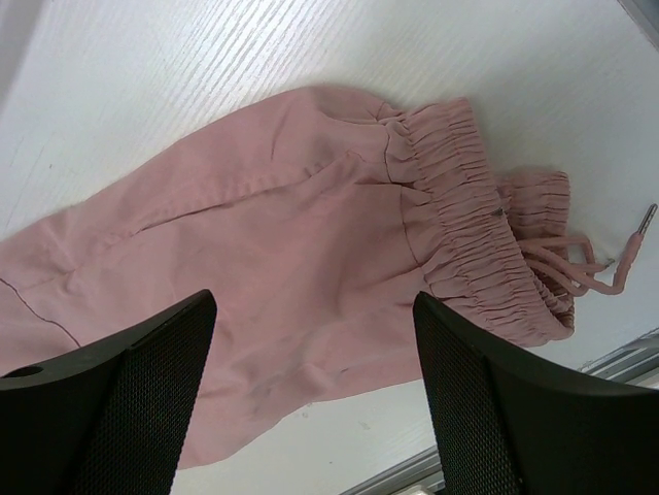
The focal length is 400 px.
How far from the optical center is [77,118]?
0.836 ft

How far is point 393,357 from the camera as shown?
273 millimetres

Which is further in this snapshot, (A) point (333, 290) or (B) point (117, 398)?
(A) point (333, 290)

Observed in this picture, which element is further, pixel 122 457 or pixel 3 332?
pixel 3 332

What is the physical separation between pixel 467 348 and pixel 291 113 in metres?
0.172

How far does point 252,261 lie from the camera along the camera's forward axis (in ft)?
0.838

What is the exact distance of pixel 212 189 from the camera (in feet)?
0.806

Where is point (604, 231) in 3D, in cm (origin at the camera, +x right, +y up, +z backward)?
(16.4, 1.3, -23.8)

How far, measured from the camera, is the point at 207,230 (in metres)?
0.256

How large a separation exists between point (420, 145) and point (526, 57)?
6.8cm

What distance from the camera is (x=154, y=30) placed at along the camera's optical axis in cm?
22.3

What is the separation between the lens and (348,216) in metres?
0.229

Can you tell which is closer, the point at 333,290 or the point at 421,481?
the point at 333,290

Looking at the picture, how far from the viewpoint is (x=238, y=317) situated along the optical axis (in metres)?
0.265

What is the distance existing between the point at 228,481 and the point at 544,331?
14.51 inches

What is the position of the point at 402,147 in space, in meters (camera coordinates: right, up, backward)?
(0.039, 0.057, -0.217)

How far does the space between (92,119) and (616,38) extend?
297 mm

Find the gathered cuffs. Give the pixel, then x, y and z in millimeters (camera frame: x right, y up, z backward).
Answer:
[474, 227], at (78, 14, -217)
